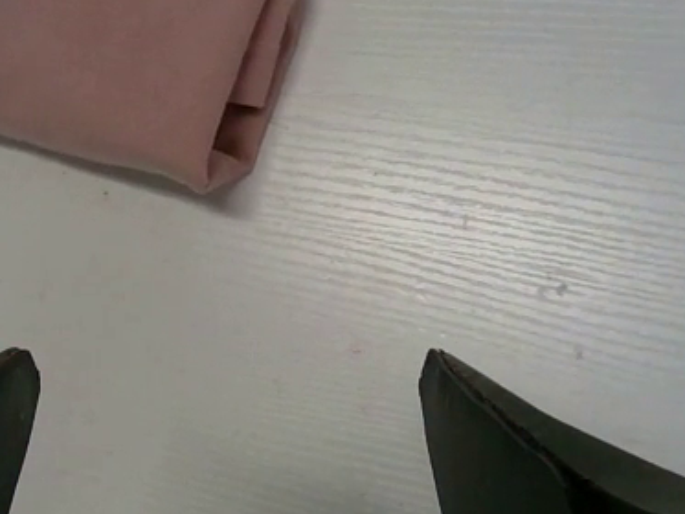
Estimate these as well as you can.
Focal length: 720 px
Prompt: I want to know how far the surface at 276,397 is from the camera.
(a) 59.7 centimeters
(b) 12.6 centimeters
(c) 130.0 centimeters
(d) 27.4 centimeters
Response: d

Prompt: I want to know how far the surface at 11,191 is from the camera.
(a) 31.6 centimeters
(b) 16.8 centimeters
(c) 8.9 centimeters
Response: a

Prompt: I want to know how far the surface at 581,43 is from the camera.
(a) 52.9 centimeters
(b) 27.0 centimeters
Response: b

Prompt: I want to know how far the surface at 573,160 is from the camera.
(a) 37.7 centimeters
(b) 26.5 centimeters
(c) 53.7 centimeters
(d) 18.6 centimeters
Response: b

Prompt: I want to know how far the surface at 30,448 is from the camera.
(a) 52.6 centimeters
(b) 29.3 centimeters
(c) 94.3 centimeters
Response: b

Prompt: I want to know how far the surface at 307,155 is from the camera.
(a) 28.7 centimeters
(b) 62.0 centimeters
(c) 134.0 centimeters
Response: a

